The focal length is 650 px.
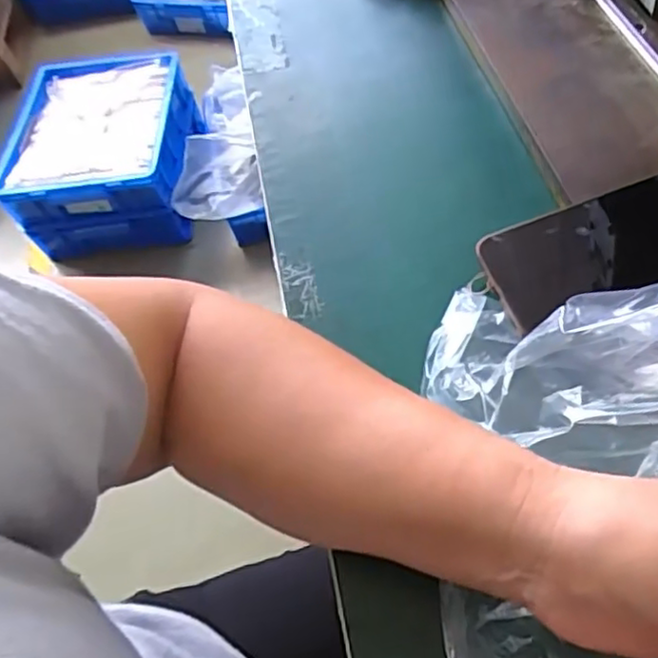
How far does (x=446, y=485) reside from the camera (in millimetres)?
257

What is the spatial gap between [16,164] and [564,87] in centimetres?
130.1

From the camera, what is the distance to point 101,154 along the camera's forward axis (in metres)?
1.46

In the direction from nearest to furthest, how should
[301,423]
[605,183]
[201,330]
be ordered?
[301,423] → [201,330] → [605,183]

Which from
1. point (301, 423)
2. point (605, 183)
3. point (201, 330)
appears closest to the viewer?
point (301, 423)

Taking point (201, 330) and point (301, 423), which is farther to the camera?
point (201, 330)

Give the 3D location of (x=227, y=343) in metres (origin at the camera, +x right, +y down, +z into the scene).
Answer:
(-0.043, 0.004, 0.323)

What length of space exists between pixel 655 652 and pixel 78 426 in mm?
242

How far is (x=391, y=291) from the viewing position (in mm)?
408

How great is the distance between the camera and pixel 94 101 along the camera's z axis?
1.50 m

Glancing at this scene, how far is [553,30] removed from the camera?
18.79 inches

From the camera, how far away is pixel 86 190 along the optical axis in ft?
4.49

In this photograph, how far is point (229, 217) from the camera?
137.2 cm

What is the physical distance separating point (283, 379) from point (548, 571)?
0.453 feet

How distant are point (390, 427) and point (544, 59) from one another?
0.34m

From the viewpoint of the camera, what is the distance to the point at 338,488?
284 millimetres

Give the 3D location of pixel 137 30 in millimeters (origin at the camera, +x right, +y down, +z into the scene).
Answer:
(-556, -911, 2026)

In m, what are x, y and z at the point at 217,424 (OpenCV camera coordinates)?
(-0.046, 0.040, 0.318)

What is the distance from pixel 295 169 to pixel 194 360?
20.1 centimetres

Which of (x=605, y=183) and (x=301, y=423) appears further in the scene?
(x=605, y=183)

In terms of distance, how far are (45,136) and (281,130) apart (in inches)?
44.83

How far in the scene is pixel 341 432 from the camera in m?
0.29
